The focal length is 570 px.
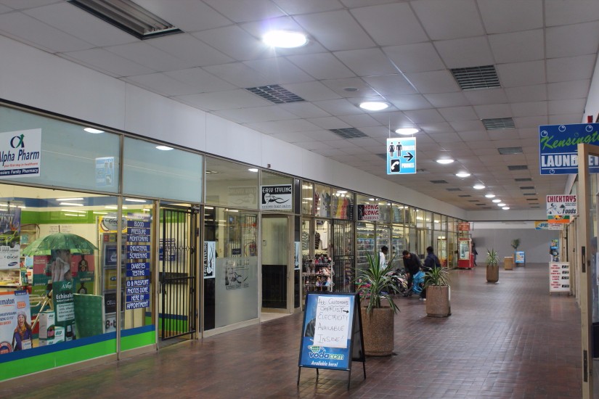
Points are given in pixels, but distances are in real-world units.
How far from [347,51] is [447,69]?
5.12 feet

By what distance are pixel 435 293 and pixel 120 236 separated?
6.74 m

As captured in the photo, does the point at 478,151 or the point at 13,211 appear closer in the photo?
the point at 13,211

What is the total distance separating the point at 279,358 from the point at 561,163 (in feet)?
14.6

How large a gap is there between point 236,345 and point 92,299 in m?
2.47

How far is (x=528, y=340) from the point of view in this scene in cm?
911

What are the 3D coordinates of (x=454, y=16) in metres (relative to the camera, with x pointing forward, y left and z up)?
(5.82, -1.60, 1.89)

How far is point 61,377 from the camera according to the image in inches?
268

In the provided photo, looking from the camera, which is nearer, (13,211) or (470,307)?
(13,211)

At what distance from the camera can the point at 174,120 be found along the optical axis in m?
9.23

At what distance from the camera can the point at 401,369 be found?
7094 mm

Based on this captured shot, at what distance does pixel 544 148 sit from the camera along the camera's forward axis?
640 centimetres

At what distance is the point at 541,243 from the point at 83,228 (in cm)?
4156

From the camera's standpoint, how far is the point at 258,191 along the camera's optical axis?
11.7 meters

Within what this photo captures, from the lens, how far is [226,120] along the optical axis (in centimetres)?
1066

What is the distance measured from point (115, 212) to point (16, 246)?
170 centimetres

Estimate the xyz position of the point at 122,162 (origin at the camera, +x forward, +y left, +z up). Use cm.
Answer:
(805, 252, 53)

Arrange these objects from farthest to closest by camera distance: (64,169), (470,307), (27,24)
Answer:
(470,307)
(64,169)
(27,24)

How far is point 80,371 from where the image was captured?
7.16m

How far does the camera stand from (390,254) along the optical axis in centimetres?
2078

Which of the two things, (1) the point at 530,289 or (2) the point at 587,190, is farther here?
(1) the point at 530,289

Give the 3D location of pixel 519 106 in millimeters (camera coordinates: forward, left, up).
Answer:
(9539, -3709, 1573)

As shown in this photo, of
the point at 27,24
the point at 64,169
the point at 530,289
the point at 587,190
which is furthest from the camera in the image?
the point at 530,289
